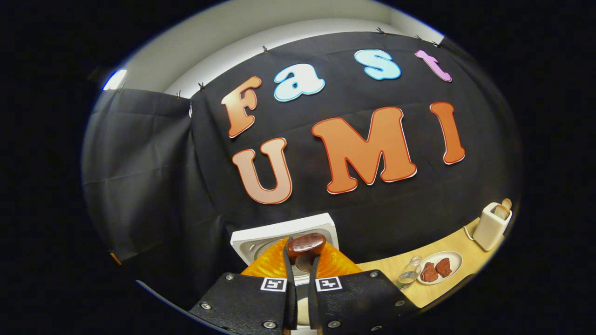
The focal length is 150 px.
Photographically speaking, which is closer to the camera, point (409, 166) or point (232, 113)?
point (409, 166)

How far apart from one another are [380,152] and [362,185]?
0.506ft

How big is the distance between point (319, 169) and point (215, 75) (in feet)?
3.441

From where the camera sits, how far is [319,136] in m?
0.540

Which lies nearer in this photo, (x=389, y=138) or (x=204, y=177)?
(x=389, y=138)

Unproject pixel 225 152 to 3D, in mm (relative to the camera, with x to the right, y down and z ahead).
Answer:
(-408, -112, 744)

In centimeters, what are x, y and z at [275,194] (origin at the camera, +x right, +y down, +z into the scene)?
(-10.5, 11.8, 64.2)

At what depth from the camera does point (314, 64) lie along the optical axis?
20.45 inches

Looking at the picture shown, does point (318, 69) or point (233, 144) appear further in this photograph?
point (233, 144)

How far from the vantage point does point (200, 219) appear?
2.161ft

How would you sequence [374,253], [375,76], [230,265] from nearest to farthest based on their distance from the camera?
1. [375,76]
2. [374,253]
3. [230,265]

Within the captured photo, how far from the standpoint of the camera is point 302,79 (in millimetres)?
547

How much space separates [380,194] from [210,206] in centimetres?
89.0

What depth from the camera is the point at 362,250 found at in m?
0.533

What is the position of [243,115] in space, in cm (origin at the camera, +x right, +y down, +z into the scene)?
(-27.5, -31.2, 65.5)

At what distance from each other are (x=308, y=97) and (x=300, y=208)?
52.9 cm

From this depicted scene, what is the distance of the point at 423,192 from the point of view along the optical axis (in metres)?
0.435

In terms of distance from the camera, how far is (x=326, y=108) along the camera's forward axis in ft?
1.728

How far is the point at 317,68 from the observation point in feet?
1.702

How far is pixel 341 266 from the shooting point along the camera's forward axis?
80mm

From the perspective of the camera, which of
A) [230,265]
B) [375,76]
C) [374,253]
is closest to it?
[375,76]

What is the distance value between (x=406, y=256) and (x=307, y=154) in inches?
25.75

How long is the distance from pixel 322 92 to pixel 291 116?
176 millimetres
